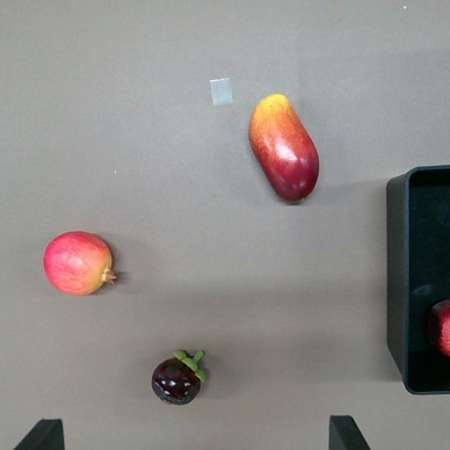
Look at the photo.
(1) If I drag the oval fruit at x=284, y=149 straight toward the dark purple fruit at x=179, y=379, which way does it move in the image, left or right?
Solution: Left.
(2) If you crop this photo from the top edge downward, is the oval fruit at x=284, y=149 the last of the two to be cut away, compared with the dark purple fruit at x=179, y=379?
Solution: No.
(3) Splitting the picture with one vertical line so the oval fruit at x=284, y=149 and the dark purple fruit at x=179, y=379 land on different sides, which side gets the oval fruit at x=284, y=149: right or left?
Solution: Right.
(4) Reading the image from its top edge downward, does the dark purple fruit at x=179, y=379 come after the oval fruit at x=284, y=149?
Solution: Yes.
